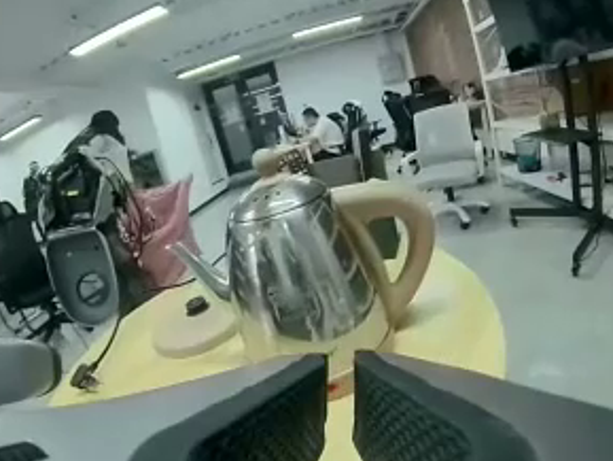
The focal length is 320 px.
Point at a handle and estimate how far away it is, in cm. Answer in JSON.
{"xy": [368, 200], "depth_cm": 28.8}
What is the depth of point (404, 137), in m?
4.10
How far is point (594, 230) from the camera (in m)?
1.44
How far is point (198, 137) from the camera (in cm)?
547.2
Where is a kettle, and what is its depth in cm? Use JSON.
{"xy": [306, 287], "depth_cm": 25.7}
